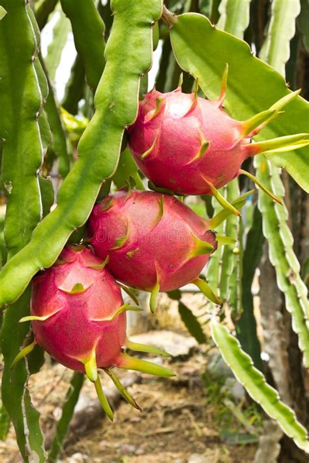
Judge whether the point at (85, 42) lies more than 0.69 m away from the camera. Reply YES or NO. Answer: YES
